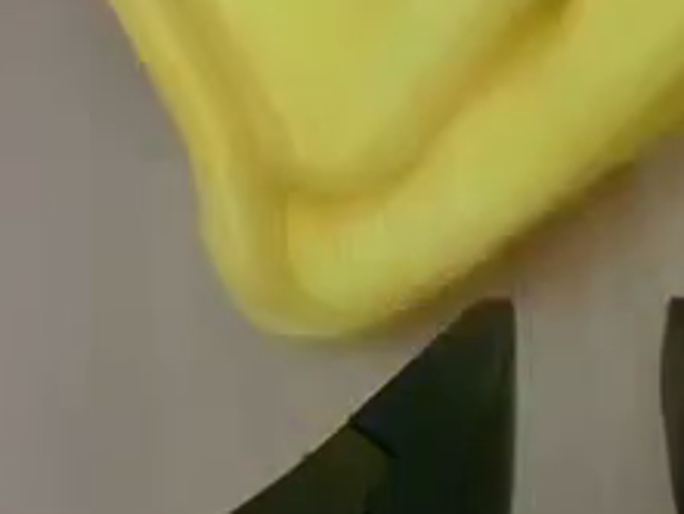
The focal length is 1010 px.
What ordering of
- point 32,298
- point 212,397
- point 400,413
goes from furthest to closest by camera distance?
1. point 32,298
2. point 212,397
3. point 400,413

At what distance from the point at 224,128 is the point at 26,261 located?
0.07 m

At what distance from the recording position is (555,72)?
13.2 centimetres

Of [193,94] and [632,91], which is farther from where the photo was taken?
[193,94]

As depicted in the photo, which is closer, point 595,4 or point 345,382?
point 595,4

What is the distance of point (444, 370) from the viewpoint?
0.09 m

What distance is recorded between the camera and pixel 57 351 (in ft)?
0.66

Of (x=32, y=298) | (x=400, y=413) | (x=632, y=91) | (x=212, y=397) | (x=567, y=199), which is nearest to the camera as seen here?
(x=400, y=413)

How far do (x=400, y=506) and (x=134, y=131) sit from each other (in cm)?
14.7

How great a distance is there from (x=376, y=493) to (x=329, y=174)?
0.09 metres

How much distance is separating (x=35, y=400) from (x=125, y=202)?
41mm

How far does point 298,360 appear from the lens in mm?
171

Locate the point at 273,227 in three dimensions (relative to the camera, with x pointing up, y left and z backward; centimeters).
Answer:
(0.5, 1.0, -15.9)

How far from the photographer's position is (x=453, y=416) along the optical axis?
78 mm

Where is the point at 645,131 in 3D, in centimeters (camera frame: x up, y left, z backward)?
(1.7, -4.2, -13.3)

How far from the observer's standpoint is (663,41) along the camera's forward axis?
12.3 cm

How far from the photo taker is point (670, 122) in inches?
5.30

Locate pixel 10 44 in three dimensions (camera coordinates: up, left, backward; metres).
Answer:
(0.046, 0.070, -0.224)

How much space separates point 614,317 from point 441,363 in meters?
0.06

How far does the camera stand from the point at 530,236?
153 mm

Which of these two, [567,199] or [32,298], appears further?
[32,298]

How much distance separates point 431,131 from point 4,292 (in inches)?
4.17

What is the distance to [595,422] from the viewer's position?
0.14 metres
